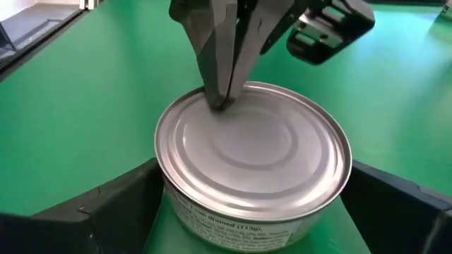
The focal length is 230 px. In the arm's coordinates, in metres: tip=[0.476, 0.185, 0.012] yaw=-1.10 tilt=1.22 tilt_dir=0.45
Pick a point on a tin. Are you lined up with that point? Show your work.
Tin: at (251, 152)
Going straight down, the gripper lands at: (251, 167)
Error right in the picture ≈ -0.002 m
Error up in the picture ≈ -0.004 m
Picture right, in the arm's axes = (cos(yaw), sin(yaw)) = (cos(-1.10), sin(-1.10)) = (0.454, -0.891)
Picture up, in the arm's axes = (-sin(yaw), cos(yaw)) = (0.891, 0.454)
Move = error right × picture right + error up × picture up = -0.002 × (0.454, -0.891) + (-0.004) × (0.891, 0.454) = (-0.004, 0.000) m
New position = tip + move = (0.476, 0.185) + (-0.004, 0.000) = (0.472, 0.185) m
Length of the move = √((-0.004)² + 0.000²) = 0.004 m
Lined up (within 0.02 m)? 0.004 < 0.02, so yes
